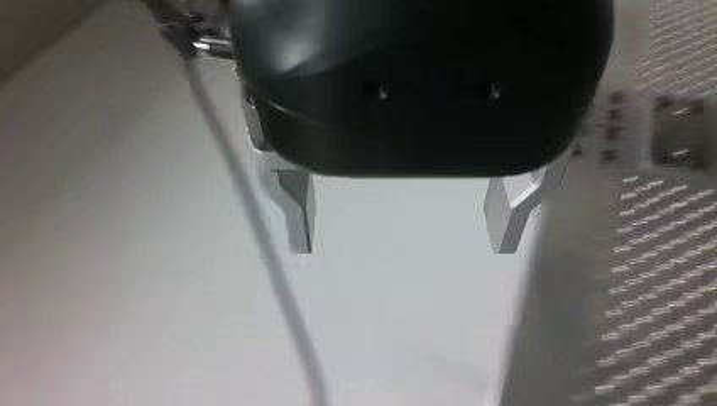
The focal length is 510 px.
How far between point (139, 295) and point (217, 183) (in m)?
0.135

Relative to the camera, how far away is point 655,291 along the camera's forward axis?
14.91 inches

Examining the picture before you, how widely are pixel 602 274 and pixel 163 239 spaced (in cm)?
37.3

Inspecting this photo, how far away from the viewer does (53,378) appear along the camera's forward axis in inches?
15.19

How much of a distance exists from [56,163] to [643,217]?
0.581 m

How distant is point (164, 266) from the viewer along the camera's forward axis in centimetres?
44.7

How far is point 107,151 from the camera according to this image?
563 mm

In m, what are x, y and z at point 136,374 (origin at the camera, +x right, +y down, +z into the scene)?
(-0.169, 0.115, 0.381)

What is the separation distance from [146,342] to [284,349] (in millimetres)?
111

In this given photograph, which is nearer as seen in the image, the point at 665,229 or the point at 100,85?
the point at 665,229

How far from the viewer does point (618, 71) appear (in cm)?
55.3

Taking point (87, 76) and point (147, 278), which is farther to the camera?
point (87, 76)

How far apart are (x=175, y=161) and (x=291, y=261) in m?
0.197

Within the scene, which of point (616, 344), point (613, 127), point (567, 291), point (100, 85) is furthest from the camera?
point (100, 85)

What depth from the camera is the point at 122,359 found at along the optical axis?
390 millimetres

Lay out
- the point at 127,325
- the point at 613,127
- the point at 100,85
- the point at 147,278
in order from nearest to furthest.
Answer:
the point at 127,325 < the point at 147,278 < the point at 613,127 < the point at 100,85

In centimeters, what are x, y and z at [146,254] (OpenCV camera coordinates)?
(-19.4, 3.2, 45.8)

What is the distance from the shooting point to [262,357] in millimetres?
379

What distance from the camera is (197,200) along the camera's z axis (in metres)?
0.498

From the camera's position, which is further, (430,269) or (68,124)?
(68,124)

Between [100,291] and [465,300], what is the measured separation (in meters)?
0.304

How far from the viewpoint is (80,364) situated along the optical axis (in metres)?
0.391

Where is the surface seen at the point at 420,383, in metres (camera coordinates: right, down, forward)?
(0.038, 0.112, 0.353)
